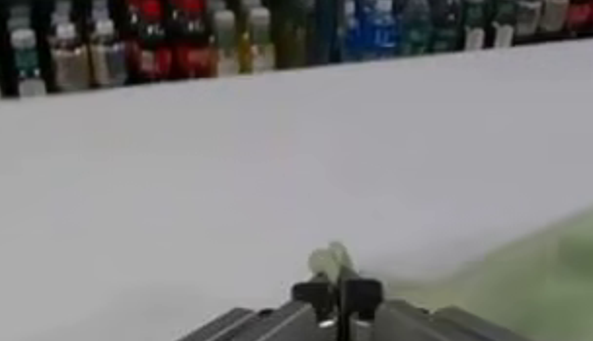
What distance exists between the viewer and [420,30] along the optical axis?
1365 mm

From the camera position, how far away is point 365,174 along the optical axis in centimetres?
39.8

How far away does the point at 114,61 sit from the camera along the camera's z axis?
118.1 centimetres

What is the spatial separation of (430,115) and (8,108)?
11.71 inches

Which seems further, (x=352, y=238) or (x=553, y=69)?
(x=553, y=69)

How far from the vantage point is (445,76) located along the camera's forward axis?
0.510 m

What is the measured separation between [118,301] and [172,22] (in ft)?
3.187

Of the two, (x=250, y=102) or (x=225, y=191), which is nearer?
(x=225, y=191)

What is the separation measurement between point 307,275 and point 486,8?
124.9 cm

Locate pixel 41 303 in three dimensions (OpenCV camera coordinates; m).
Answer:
(-0.118, 0.061, 0.301)

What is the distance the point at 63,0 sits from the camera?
1.230 meters

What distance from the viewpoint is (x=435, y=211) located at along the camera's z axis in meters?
0.371

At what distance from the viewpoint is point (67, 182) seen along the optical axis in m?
0.381

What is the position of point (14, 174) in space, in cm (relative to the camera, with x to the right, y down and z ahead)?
(-16.8, 0.2, 38.4)

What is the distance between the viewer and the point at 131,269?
321 millimetres

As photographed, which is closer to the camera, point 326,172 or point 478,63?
point 326,172

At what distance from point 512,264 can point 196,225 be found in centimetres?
16.8

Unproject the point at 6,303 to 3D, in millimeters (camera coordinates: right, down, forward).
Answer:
(-134, 61, 300)

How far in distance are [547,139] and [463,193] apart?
99mm

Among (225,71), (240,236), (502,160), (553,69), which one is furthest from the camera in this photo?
(225,71)

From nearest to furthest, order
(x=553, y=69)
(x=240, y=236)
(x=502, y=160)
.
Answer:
(x=240, y=236), (x=502, y=160), (x=553, y=69)

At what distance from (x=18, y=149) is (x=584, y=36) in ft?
4.751

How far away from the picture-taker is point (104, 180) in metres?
0.383
